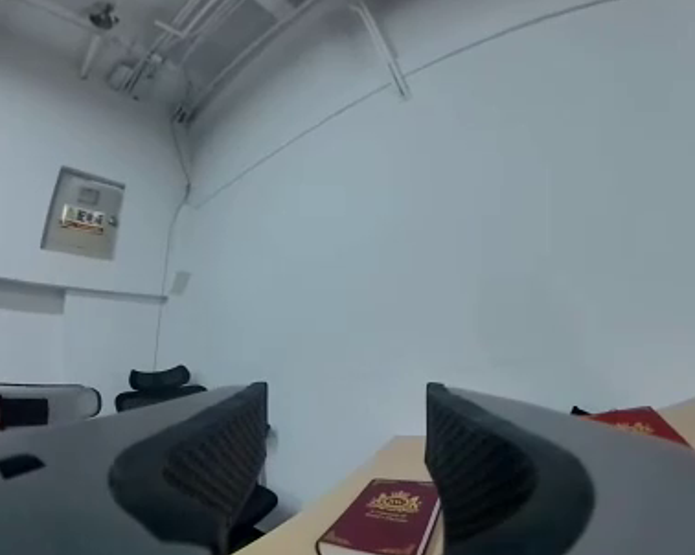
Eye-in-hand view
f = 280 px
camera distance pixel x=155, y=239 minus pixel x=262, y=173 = 0.24 m
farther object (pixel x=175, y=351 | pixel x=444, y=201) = pixel x=175, y=351
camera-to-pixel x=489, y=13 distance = 0.78 m
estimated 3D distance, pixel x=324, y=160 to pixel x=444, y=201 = 0.59 m
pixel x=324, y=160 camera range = 1.18 m
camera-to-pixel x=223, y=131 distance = 1.75 m
